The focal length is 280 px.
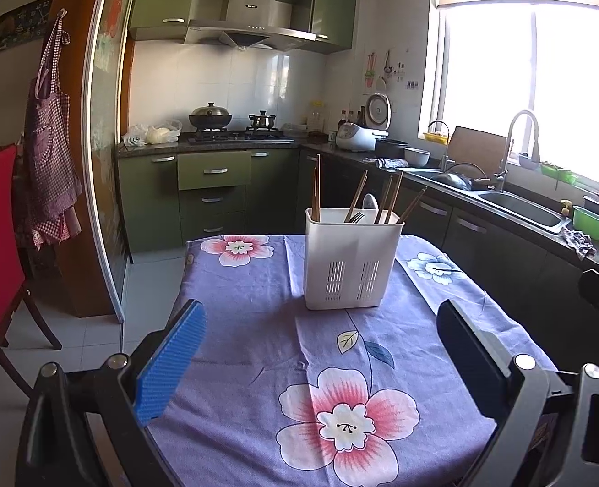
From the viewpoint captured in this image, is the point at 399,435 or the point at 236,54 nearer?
the point at 399,435

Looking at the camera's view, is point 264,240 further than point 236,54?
No

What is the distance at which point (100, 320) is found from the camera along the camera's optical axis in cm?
122.6

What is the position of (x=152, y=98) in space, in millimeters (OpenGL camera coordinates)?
(-1167, 1093, -1763)

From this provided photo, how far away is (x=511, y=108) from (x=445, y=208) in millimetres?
868

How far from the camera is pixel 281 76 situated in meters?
2.16

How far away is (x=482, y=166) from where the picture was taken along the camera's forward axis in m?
1.20

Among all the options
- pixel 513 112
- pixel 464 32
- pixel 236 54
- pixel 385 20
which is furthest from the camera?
pixel 236 54

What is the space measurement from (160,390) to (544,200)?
1505mm

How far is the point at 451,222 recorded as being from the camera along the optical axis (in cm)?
93.6

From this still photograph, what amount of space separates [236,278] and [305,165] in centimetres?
151.4

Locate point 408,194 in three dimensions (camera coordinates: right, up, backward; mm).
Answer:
(457, 204, -1114)

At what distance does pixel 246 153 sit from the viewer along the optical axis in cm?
168.7

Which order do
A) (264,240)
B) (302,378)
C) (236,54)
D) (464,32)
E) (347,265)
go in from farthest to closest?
(236,54) > (464,32) > (264,240) > (347,265) > (302,378)

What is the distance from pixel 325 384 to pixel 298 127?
2.38m

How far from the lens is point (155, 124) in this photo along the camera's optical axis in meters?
1.86

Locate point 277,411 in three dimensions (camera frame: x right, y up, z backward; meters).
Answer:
(-0.028, -0.193, -0.284)

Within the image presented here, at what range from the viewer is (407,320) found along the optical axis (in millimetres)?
433

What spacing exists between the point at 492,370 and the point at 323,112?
103.11 inches

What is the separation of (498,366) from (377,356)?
0.33 m

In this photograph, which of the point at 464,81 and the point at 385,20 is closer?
the point at 464,81

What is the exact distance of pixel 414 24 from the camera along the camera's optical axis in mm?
1382

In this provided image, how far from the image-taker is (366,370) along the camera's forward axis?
0.34 m
